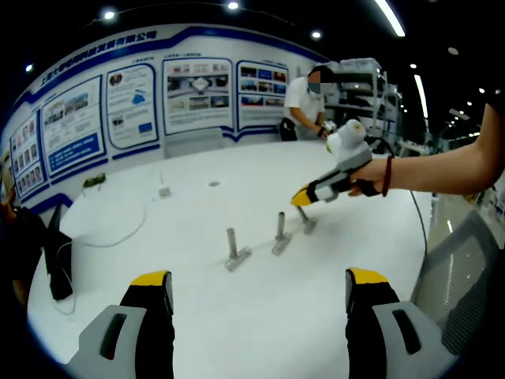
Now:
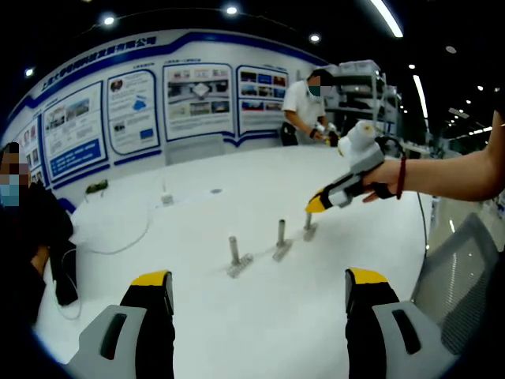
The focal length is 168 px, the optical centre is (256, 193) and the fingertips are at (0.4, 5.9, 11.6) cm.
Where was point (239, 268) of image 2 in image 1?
[237, 262]
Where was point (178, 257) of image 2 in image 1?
[176, 249]
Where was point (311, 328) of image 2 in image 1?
[311, 324]
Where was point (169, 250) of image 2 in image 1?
[166, 243]
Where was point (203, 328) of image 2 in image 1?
[201, 324]
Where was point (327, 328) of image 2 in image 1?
[327, 325]
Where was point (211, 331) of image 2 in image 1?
[209, 327]
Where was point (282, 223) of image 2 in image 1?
[282, 216]
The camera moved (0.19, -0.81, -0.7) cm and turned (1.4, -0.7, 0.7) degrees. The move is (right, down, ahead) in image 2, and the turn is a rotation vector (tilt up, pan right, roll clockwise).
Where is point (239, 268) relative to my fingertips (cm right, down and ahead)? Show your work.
Match in image 1: (237, 262)
Lens distortion: small
With the camera's turn undone = (237, 262) rotated by (-1.4, 0.7, -0.7) degrees = (240, 267)
Parallax in x = 240 - 239 = 1 px, too small to triangulate
Depth ≈ 26.6 cm
Right of the camera ≈ -2.8 cm
Down from the camera ≈ 12.8 cm
From the fingertips = (right, down, depth) - fingertips = (-2.8, 12.8, 26.6) - (0.4, 5.9, 11.6) = (-3.2, 6.9, 15.0) cm
Is that point where the fingertips would close? no
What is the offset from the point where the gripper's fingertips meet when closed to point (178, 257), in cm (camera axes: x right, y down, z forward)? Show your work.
Match in image 1: (176, 249)
Lens distortion: too large to triangulate
Depth ≈ 28.7 cm
Right of the camera ≈ -15.2 cm
Down from the camera ≈ 12.4 cm
From the fingertips = (right, down, depth) - fingertips = (-15.2, 12.4, 28.7) - (0.4, 5.9, 11.6) = (-15.6, 6.5, 17.1) cm
Is that point where the fingertips would close? no
